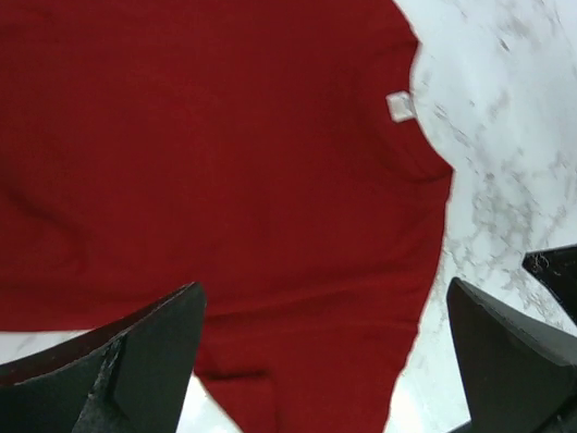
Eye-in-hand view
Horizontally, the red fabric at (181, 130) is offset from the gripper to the left.
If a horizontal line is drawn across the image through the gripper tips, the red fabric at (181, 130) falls above it.
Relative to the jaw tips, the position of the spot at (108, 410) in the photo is lower.
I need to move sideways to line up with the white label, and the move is 7.7 centimetres right.
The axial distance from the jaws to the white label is 30.4 centimetres.
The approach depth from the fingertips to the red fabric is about 24.9 centimetres.
